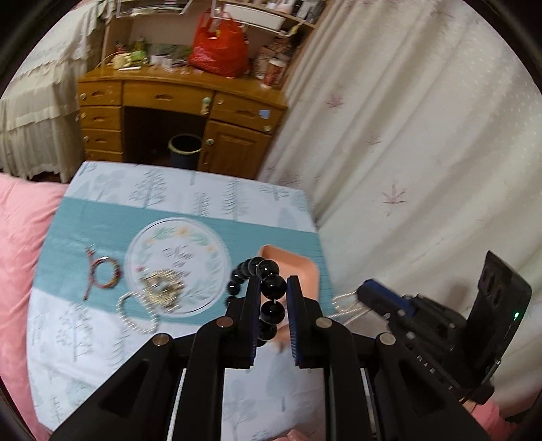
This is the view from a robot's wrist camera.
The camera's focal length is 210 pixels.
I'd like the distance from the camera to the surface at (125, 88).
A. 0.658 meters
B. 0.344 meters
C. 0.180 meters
A. 0.658 meters
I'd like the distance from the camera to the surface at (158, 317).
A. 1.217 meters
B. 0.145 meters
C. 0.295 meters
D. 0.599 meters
C. 0.295 meters
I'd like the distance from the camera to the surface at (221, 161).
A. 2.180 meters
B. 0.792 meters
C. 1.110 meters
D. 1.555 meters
C. 1.110 meters
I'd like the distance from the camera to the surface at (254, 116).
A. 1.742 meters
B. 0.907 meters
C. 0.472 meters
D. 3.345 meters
B. 0.907 meters
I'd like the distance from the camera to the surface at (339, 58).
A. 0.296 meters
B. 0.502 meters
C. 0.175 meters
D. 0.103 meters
B. 0.502 meters
